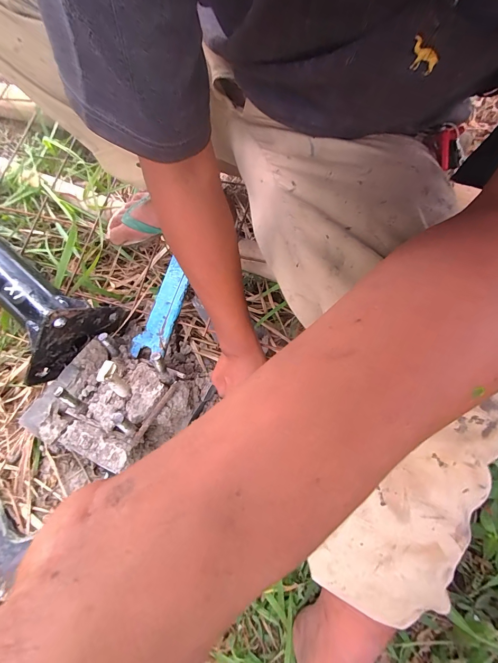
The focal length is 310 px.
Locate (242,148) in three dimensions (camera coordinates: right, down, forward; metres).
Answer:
(-0.008, -0.232, 0.392)

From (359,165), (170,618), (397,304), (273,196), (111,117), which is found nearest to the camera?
(170,618)

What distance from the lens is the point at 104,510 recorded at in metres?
0.085

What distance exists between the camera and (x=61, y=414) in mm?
485

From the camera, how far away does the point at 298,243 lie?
30.9cm

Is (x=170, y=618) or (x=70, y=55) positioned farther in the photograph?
(x=70, y=55)

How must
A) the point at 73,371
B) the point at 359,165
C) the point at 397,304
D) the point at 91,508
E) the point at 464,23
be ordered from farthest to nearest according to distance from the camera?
the point at 73,371 → the point at 359,165 → the point at 464,23 → the point at 397,304 → the point at 91,508

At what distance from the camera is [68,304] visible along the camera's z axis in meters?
0.531

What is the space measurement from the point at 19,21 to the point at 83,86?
0.211 meters

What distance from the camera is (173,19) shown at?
0.664ft

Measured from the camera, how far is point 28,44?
35.6cm

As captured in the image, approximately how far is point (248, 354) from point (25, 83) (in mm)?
467

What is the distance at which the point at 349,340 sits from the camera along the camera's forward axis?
11.7cm

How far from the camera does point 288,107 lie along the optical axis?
29.9 cm

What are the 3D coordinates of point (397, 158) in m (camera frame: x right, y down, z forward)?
(0.140, -0.164, 0.293)

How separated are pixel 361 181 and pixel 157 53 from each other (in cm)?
18.9

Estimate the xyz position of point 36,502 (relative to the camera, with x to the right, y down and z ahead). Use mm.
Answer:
(-335, 271, 489)

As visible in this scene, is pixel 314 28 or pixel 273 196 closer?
pixel 314 28

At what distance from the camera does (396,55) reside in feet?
0.619

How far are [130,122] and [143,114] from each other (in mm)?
21

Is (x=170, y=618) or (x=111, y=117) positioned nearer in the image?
(x=170, y=618)

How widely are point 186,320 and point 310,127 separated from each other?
437 mm
